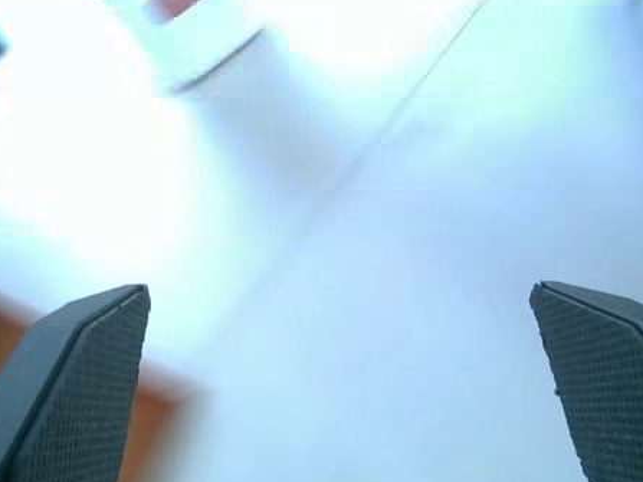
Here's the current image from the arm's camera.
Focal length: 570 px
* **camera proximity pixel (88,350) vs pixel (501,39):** Pixel (88,350).
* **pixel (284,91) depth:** 14.0 inches.
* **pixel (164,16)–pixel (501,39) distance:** 7.6 inches.
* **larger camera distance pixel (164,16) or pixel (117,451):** Pixel (164,16).
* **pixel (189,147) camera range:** 14.0 inches.
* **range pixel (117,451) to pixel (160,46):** 12.2 inches.
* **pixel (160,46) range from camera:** 13.6 inches.
